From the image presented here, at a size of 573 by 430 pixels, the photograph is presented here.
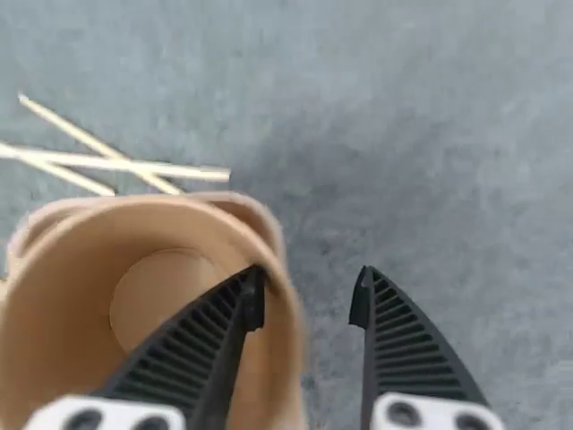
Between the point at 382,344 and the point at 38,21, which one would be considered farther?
the point at 38,21

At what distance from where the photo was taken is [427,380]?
0.280 feet

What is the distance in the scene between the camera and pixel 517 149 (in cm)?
30.3

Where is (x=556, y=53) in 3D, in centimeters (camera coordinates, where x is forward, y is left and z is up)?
(31.7, -21.5, 12.3)

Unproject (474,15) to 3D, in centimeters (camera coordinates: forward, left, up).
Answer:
(31.7, -15.0, 15.2)

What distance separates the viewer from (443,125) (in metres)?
0.304

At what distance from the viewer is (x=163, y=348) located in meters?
0.092

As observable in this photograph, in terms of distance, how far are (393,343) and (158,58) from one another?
0.292m

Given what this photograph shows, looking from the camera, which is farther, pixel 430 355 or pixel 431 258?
pixel 431 258

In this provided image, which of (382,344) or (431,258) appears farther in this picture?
(431,258)

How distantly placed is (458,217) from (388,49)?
13.7cm

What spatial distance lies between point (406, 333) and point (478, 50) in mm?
288

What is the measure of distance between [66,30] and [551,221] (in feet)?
1.285

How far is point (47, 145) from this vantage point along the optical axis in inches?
12.01

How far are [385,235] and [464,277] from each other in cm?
6.1

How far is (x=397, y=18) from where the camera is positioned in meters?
0.316

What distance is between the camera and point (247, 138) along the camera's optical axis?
12.11 inches

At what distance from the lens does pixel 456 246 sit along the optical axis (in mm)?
288

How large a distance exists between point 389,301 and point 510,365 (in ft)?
0.725

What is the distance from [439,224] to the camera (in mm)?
291

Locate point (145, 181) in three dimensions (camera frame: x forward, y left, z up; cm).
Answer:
(30.1, 10.1, 2.2)
